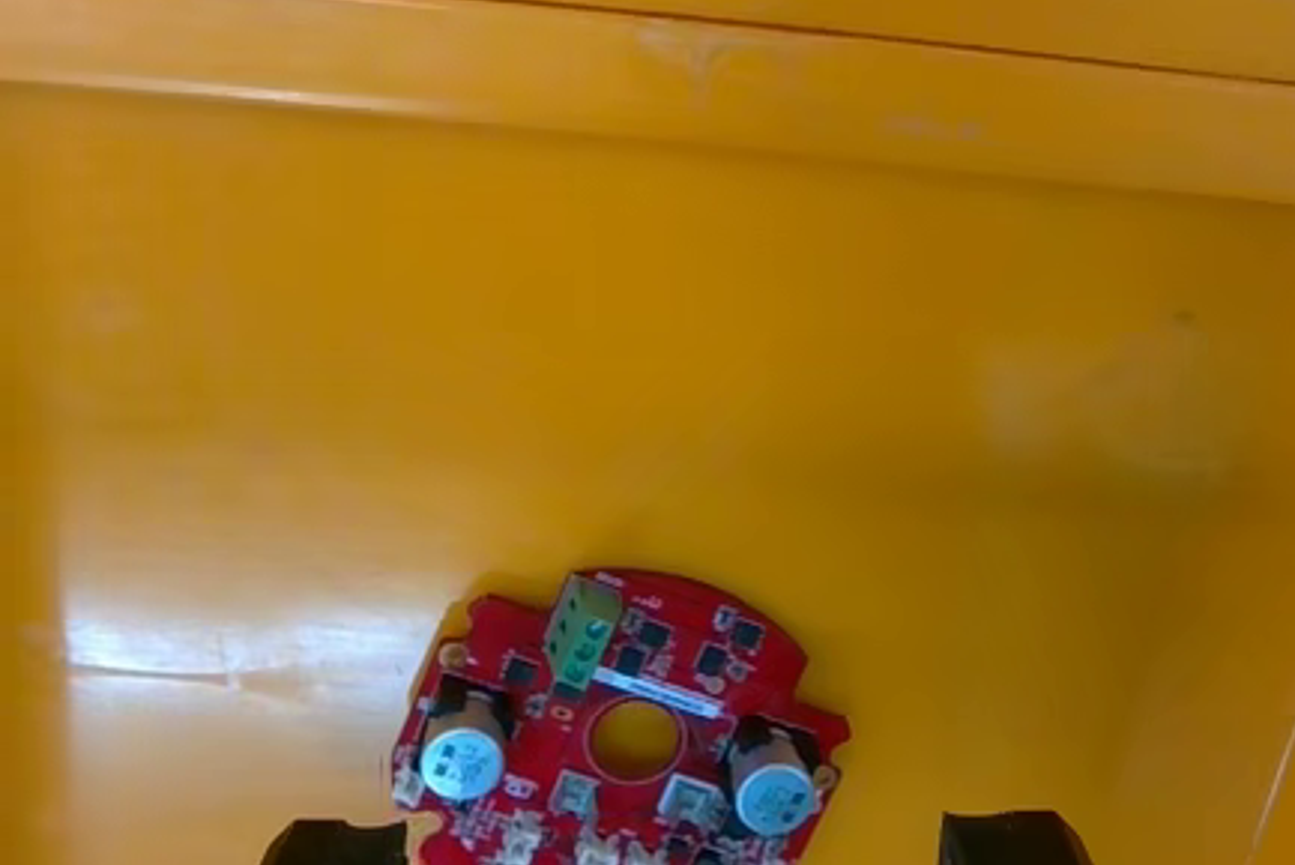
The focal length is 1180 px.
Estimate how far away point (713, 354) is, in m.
0.225
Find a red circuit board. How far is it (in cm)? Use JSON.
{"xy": [716, 668], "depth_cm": 24.4}
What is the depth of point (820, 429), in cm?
23.2
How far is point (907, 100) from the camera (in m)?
0.143
